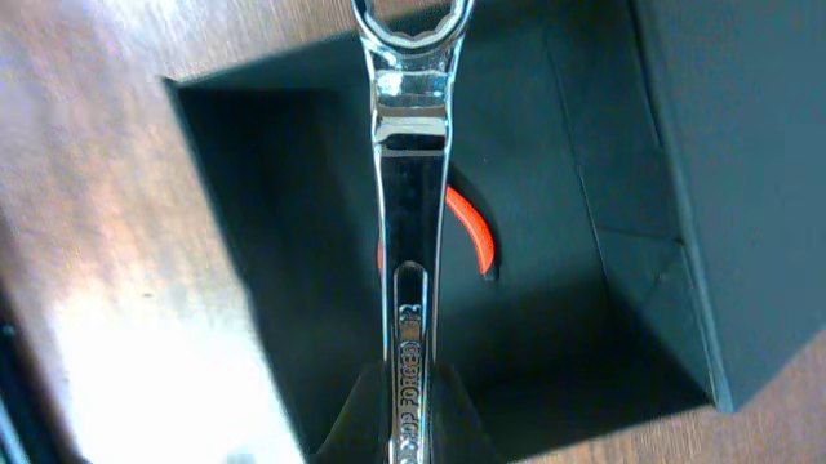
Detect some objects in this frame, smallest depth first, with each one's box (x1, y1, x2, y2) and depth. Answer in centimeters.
black box: [168, 0, 826, 460], 18.6 cm
red handled pliers: [377, 186, 498, 281], 24.4 cm

